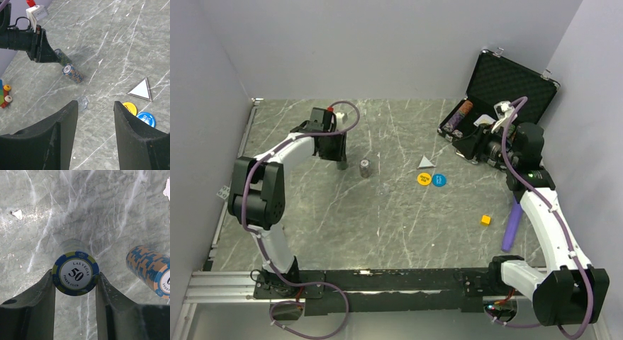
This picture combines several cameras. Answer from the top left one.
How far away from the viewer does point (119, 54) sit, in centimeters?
Somewhere near 47.8 centimeters.
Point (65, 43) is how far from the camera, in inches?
About 25.3 inches.
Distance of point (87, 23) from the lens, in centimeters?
Roughly 61.7 centimeters from the viewpoint.
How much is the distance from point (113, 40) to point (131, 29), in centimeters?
Around 6.8 centimeters, point to point.
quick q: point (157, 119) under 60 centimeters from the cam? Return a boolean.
true
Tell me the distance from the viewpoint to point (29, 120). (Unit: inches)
It's roughly 22.6 inches from the lens.
